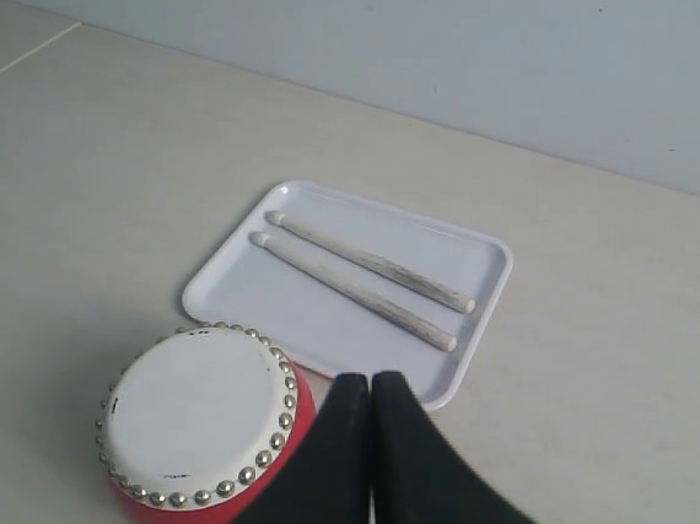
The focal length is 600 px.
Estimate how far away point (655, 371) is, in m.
0.48
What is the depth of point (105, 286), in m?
0.58
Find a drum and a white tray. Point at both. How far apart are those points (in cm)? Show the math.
Drum: at (210, 409), depth ≈ 37.3 cm
White tray: at (243, 286), depth ≈ 57.3 cm
Offset across the image ≈ 6.6 cm
Depth offset = 57.3 - 37.3 = 20.0 cm
Total distance = sqrt(offset across the image^2 + depth offset^2) = sqrt(6.6^2 + 20.0^2) = 21.1 cm
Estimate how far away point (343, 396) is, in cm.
10.4
